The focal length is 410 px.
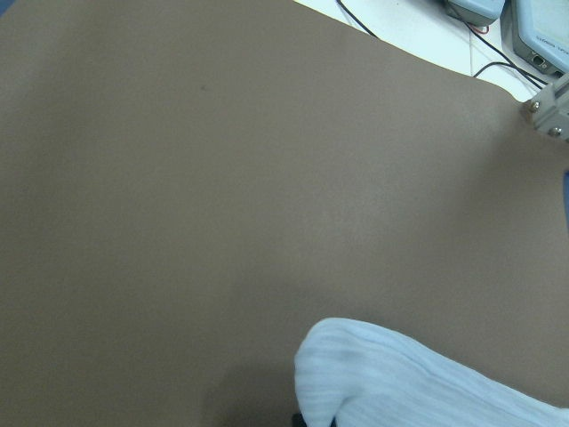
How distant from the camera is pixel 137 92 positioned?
23.3 cm

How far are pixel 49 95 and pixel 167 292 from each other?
4.81 inches

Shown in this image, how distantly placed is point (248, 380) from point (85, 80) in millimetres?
179

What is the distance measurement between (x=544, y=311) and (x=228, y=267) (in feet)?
0.652

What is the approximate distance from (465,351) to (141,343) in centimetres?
16.8

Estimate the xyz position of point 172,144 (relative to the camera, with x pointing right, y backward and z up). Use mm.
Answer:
(-61, -225, 39)

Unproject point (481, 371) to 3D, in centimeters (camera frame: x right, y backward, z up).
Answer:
(10.6, -22.2, -8.4)

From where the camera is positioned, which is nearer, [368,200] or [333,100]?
[368,200]

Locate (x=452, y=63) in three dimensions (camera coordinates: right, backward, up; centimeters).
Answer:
(21.9, -53.8, 19.8)

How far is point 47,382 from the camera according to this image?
16.0 centimetres

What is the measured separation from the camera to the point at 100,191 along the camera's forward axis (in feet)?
0.657

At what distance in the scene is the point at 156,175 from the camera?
0.702ft

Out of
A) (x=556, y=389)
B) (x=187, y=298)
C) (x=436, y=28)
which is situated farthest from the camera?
(x=436, y=28)

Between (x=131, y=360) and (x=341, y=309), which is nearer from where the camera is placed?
(x=131, y=360)

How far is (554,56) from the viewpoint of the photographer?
572 mm

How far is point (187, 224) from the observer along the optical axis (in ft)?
0.680

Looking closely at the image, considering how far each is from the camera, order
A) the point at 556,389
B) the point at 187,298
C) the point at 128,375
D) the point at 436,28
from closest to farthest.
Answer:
the point at 128,375 < the point at 187,298 < the point at 556,389 < the point at 436,28

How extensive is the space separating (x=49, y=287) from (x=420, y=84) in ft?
0.924

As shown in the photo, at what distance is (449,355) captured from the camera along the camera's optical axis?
0.221 metres

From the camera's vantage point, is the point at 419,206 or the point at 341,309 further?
the point at 419,206

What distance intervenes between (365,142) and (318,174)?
0.047 m

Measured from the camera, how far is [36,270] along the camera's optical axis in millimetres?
176

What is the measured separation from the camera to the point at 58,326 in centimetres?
16.9
